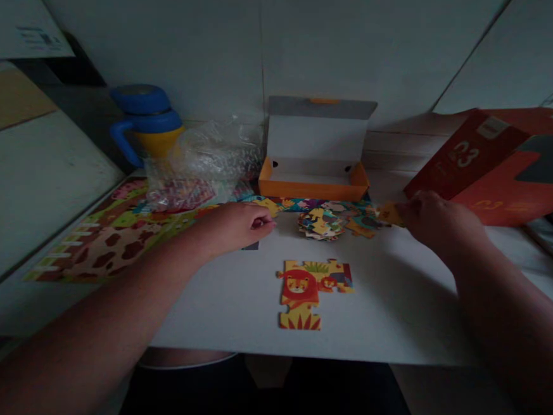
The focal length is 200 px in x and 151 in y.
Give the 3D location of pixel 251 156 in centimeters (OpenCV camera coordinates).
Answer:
(-5.4, -14.8, 44.3)

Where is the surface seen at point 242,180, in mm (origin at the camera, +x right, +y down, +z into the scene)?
(-81, -83, 471)

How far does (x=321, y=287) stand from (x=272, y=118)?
457 millimetres

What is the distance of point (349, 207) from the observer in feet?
1.350

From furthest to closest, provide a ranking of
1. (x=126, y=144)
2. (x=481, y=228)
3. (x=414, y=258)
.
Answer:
(x=126, y=144)
(x=414, y=258)
(x=481, y=228)

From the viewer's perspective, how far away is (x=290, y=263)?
1.023ft

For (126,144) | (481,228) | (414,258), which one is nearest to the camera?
(481,228)

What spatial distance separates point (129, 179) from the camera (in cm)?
49.2

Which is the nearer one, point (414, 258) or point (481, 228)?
point (481, 228)

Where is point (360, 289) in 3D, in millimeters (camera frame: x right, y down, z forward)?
(125, 160, 276)

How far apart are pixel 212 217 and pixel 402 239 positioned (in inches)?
13.01

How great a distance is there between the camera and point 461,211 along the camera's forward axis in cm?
26.6

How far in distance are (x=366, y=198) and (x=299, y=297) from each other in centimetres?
30.3

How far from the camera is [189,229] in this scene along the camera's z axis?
0.258 m

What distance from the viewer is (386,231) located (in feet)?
1.178

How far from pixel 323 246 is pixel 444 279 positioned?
0.641ft

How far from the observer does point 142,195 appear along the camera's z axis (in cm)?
43.7

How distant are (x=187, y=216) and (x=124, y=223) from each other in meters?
0.112

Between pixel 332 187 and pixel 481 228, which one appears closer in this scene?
pixel 481 228

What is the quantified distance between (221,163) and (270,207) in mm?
146

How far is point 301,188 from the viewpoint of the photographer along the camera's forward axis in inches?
17.02

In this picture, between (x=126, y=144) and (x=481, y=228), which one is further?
(x=126, y=144)

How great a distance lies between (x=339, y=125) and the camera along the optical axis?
0.443 meters
